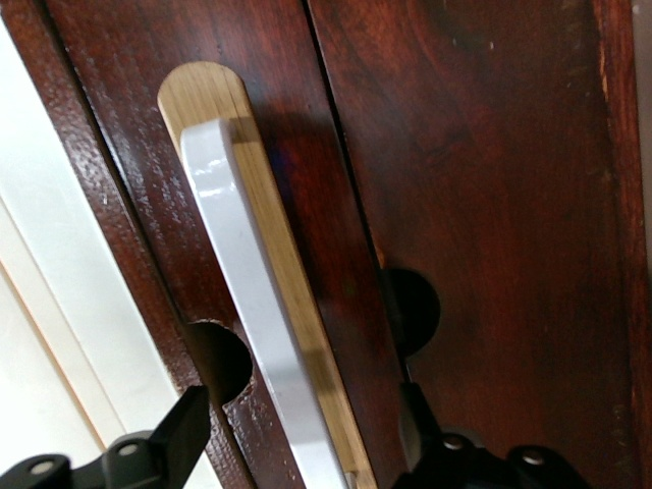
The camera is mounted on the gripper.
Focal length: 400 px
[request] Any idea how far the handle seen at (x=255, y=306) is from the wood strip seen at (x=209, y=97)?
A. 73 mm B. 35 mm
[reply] A.
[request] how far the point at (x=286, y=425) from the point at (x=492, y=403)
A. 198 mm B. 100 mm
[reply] B.
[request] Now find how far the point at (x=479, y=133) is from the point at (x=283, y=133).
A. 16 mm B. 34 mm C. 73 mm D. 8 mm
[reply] C.
